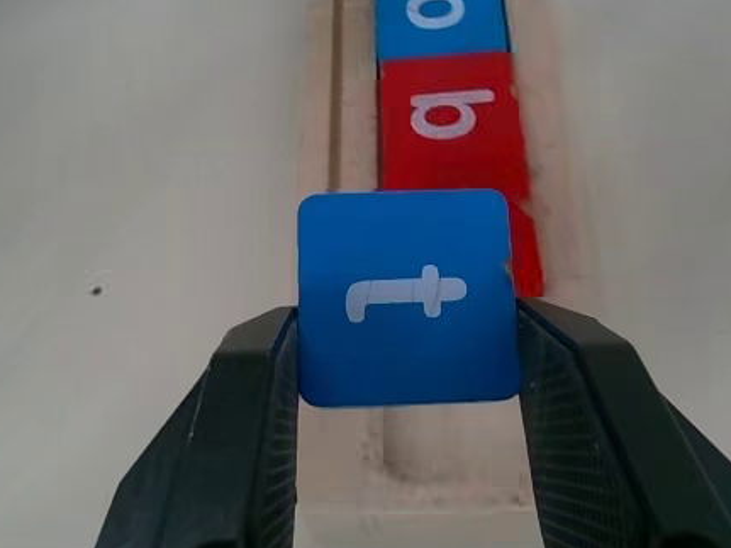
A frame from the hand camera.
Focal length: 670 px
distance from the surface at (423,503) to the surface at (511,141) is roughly 0.078 m
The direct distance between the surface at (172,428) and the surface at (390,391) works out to 0.033 m.
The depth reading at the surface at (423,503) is 0.130 m.
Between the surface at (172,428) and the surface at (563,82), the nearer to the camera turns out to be the surface at (172,428).
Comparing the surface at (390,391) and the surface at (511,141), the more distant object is the surface at (511,141).
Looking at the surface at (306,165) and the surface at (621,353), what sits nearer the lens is the surface at (621,353).
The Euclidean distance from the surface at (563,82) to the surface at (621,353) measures 0.116 m.
